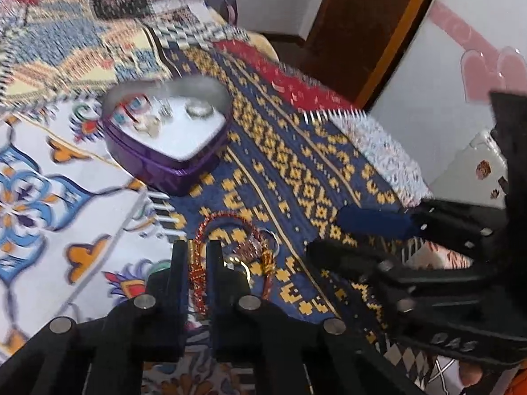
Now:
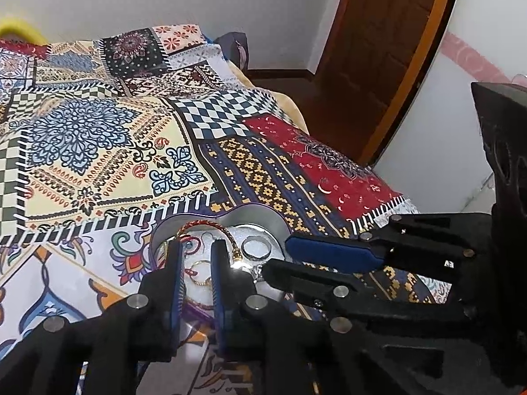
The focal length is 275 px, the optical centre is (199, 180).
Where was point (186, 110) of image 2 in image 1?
[156, 28]
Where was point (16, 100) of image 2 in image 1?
[8, 35]
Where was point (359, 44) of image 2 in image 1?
[351, 13]
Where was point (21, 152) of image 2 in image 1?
[7, 56]
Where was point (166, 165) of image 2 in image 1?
[130, 61]
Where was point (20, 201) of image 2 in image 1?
[1, 87]
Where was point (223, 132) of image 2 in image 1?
[187, 44]
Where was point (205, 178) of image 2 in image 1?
[164, 71]
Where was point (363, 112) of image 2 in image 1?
[351, 79]
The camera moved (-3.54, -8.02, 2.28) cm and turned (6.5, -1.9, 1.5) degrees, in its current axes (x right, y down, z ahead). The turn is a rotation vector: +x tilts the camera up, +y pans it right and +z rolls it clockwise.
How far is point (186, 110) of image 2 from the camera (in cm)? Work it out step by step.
Match in image 1: (156, 28)
Lens distortion: too large to triangulate
Estimated depth ≈ 32.4 cm
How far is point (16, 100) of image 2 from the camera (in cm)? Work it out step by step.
Match in image 1: (8, 35)
Lens distortion: too large to triangulate
Estimated depth ≈ 38.7 cm
